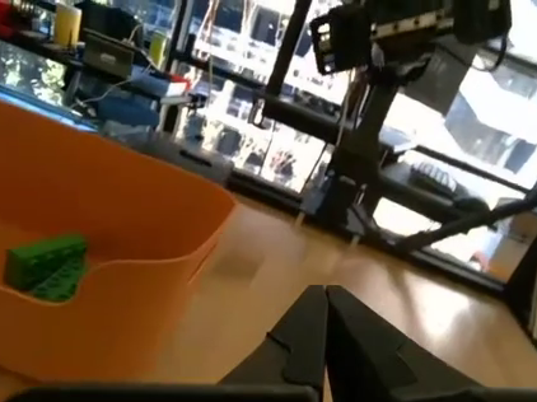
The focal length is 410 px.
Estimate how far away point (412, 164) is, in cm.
136.3
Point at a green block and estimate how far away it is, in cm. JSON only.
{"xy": [36, 260], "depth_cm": 33.5}
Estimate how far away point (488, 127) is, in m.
3.449
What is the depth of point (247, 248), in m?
0.577
